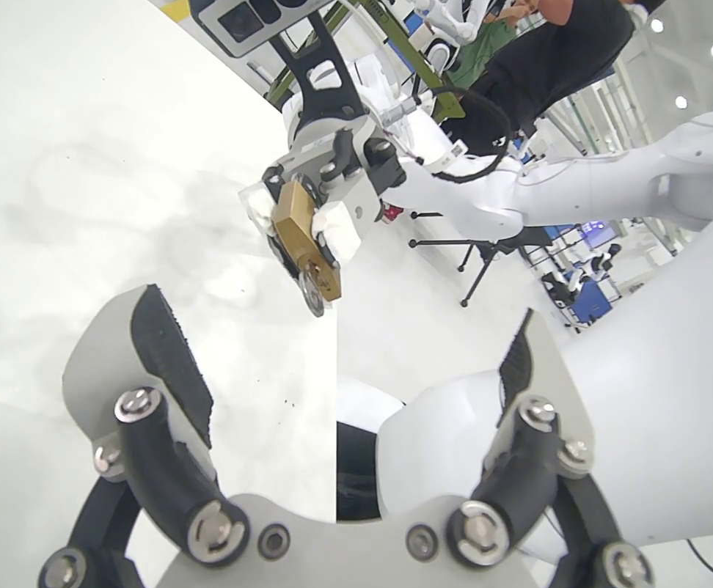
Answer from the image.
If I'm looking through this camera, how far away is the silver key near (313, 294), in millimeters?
~142 millimeters.
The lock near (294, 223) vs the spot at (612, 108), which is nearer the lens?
The lock near (294, 223).
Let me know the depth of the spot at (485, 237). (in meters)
~0.543 meters.
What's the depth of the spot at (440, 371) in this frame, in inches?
~79.3 inches.
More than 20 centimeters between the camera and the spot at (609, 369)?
Yes.
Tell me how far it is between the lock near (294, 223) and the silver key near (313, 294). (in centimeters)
~2.9 centimeters.
